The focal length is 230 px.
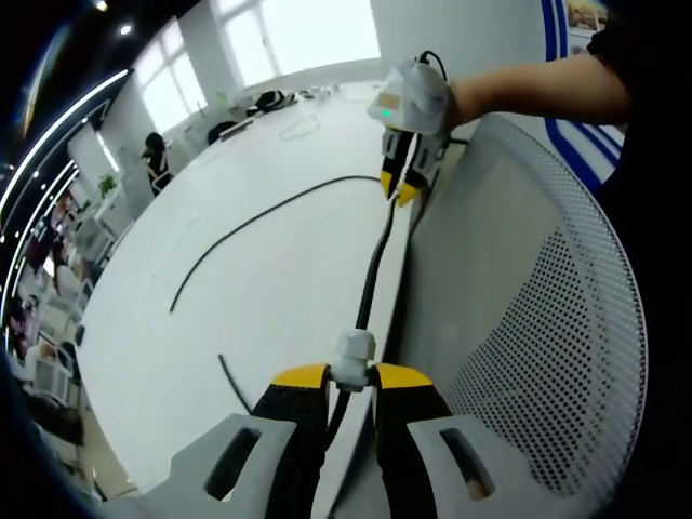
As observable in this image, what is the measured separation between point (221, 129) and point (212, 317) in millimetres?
1407

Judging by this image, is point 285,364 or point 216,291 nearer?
point 285,364

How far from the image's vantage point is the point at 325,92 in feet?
3.692

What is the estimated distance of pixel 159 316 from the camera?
357 mm

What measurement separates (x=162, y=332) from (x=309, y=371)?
440 mm

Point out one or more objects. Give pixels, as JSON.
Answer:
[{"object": "black cable", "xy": [373, 265]}, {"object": "white cable gland", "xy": [354, 355]}]

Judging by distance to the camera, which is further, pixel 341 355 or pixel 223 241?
pixel 223 241

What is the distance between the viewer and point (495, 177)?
18.0 centimetres

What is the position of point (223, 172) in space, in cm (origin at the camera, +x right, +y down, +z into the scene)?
(-46.1, -32.7, 70.0)

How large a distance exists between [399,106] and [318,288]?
26.1cm

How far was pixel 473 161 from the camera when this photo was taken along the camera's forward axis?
21.5 centimetres

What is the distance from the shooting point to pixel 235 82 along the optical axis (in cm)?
176.2

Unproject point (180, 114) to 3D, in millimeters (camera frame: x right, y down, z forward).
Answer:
(-2534, -2212, 2158)

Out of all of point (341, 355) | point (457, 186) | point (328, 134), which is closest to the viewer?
point (341, 355)

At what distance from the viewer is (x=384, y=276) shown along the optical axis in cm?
32.7

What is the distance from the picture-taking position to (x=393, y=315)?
28.9 centimetres

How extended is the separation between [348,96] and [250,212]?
3.394 feet

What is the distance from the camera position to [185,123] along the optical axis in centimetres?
222.2
